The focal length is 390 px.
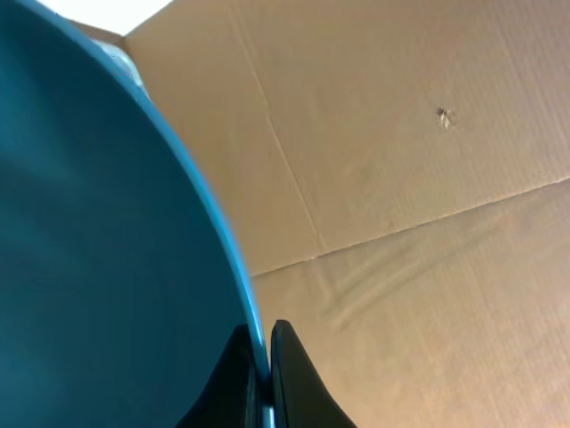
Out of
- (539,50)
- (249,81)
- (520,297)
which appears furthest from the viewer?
(249,81)

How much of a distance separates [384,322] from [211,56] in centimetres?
42.5

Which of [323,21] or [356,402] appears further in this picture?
[356,402]

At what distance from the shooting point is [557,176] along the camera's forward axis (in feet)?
1.367

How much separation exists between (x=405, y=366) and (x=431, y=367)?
32mm

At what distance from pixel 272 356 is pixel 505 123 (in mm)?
437

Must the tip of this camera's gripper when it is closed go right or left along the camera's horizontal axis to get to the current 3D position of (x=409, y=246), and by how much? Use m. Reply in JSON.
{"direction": "right", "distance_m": 0.158}

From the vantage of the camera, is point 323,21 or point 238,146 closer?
point 323,21

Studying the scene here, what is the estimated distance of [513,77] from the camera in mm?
409

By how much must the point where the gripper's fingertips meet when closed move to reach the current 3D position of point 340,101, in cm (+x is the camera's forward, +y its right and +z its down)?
(37.8, 7.2, -17.1)

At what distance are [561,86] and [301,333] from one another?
16.78 inches

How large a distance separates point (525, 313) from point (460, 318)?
68 mm

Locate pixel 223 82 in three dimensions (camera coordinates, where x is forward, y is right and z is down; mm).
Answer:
(521, -84, -179)

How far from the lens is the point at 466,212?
0.453 meters

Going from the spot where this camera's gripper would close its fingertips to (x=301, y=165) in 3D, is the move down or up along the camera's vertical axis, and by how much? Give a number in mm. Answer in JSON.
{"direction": "up", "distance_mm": 97}

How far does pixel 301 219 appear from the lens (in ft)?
1.721

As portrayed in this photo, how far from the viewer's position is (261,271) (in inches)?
22.18

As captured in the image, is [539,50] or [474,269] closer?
[539,50]

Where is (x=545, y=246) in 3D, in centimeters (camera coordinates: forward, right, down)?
(43.4, 28.3, 3.6)

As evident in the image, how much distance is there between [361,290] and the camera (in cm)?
51.7

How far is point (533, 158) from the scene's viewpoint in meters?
0.420

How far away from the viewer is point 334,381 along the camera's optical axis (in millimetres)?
562

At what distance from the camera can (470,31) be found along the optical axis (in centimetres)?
41.2

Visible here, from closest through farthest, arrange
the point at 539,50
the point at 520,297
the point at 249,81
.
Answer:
1. the point at 539,50
2. the point at 520,297
3. the point at 249,81

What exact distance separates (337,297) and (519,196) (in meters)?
0.247

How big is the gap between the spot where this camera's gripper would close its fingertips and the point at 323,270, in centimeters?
44.1

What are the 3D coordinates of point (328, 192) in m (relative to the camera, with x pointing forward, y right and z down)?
(0.503, 0.055, -0.028)
